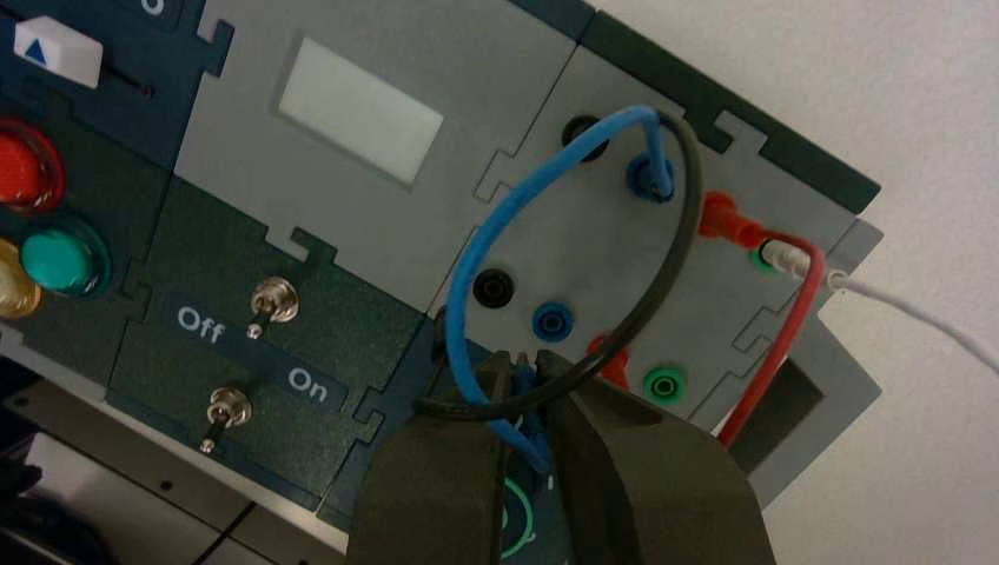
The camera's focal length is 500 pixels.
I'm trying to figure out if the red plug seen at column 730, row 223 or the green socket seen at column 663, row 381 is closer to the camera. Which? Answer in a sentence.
Between the red plug seen at column 730, row 223 and the green socket seen at column 663, row 381, the lens is nearest to the red plug.
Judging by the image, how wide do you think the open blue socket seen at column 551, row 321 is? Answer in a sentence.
The real width of the open blue socket seen at column 551, row 321 is roughly 1.4 centimetres.
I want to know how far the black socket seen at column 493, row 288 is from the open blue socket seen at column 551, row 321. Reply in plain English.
Straight-line distance, the black socket seen at column 493, row 288 to the open blue socket seen at column 551, row 321: 2.3 centimetres.
